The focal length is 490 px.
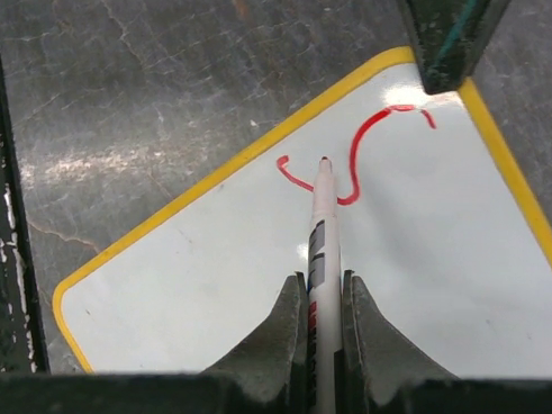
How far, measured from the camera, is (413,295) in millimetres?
189

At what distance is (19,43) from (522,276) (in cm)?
35.1

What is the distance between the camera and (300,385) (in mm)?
66

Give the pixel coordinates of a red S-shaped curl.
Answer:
(353, 160)

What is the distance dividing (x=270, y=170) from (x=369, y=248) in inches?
2.10

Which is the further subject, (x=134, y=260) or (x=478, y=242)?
(x=134, y=260)

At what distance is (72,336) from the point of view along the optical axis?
0.31 metres

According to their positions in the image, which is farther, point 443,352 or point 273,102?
point 273,102

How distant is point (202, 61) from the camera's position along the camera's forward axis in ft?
1.20

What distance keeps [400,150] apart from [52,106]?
0.27 metres

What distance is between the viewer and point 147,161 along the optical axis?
1.165 ft

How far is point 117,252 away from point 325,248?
0.517 ft

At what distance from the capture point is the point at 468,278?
17.7 centimetres

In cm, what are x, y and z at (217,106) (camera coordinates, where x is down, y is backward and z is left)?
(-7.2, -36.3, 4.1)

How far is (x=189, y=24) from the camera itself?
14.46 inches

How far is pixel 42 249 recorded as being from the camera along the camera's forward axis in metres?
0.34

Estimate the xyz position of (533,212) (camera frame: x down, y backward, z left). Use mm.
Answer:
(2, -161, -90)

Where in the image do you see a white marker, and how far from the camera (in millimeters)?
(322, 224), 154 millimeters

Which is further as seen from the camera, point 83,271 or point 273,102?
point 273,102
